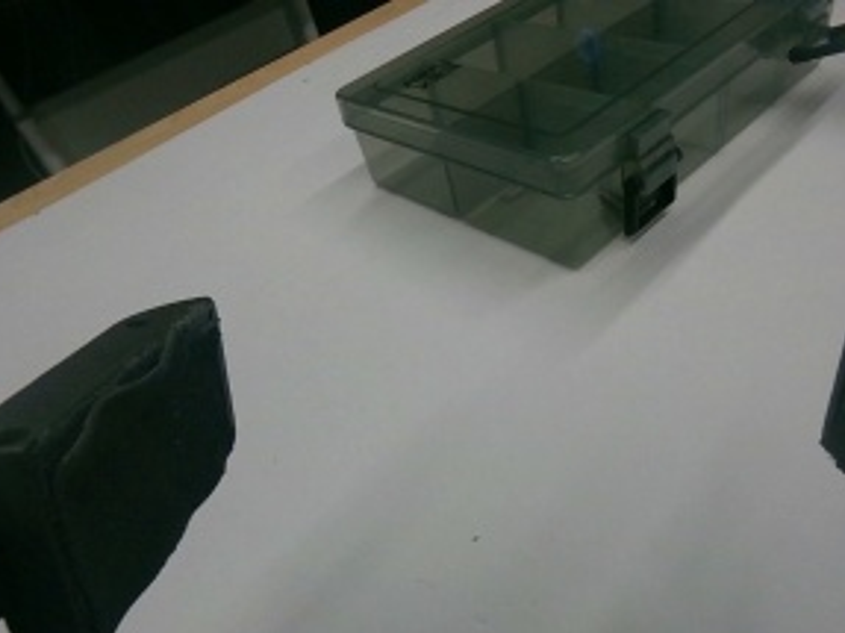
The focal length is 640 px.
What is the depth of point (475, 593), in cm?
15.7
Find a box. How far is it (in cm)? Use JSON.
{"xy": [516, 133], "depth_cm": 22.6}
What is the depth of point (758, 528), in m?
0.156
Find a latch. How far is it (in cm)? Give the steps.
Location: (655, 154)
Endpoints: (642, 227), (659, 113)
Apparent span = √((659 - 642)² + (227 - 113)²) = 115 px
Real span ≈ 4.1 cm
Distance = focal length × real span / apparent span = 640 × 4.1 / 115 = 22.8 cm
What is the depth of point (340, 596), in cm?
16.3
